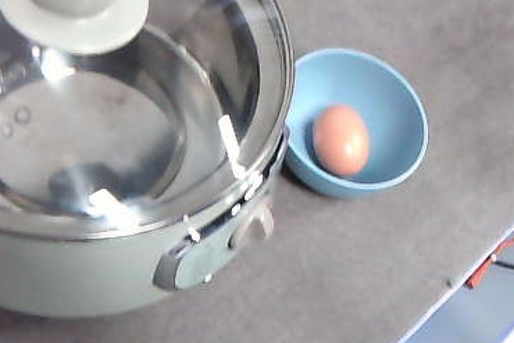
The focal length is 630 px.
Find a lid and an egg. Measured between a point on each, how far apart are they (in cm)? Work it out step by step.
Lid: pixel (60, 77), depth ~ 43.0 cm
Egg: pixel (342, 142), depth ~ 48.5 cm
Difference across the image ~ 19.9 cm
Depth difference = 48.5 - 43.0 = 5.5 cm
Straight-line distance = sqrt(difference across the image**2 + depth difference**2) = sqrt(19.9**2 + 5.5**2) = 20.6 cm
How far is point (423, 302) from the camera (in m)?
0.486
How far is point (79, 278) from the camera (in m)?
0.331
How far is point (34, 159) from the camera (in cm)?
40.8
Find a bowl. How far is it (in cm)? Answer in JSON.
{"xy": [347, 77], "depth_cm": 50.5}
